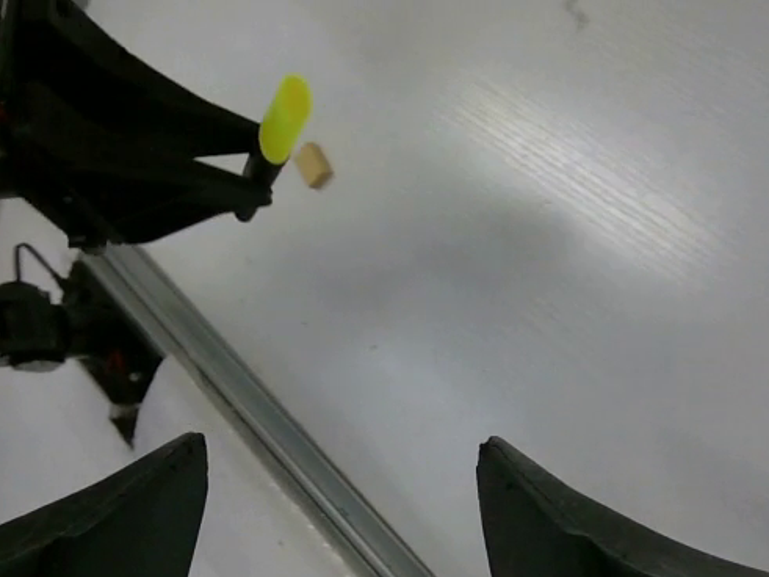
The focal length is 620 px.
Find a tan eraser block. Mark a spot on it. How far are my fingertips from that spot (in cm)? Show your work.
Where the fingertips would meet: at (340, 448), depth: about 14.9 cm
Tan eraser block: at (310, 160), depth: about 51.9 cm
Ahead = object depth - fingertip depth = 51.9 - 14.9 = 37.0 cm
Right of the fingertips: about -4.0 cm
Down from the fingertips: about -19.5 cm
Total distance = sqrt(ahead^2 + right^2 + down^2) = sqrt(37.0^2 + (-4.0)^2 + (-19.5)^2) = 42.0 cm
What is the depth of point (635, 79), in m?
0.38
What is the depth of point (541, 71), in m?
0.41
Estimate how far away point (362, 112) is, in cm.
49.8
